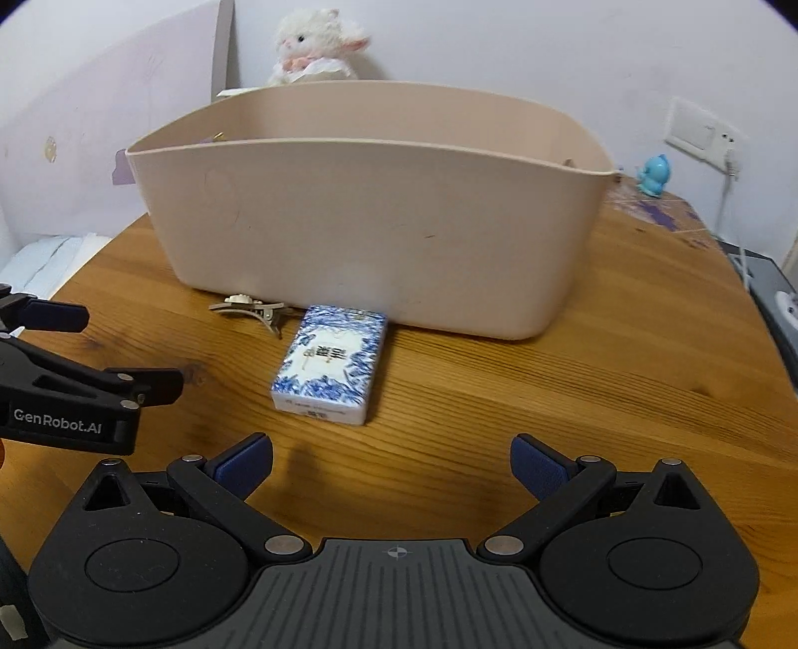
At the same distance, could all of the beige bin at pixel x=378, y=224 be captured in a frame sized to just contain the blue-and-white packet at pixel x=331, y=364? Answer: no
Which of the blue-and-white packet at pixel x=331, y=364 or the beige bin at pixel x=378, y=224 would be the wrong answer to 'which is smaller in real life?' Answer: the beige bin
